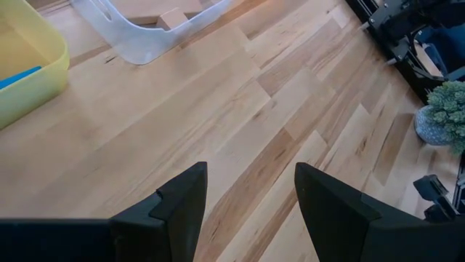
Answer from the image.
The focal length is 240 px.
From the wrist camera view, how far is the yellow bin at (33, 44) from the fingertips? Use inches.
10.8 in.

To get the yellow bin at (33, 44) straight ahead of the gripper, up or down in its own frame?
Up.

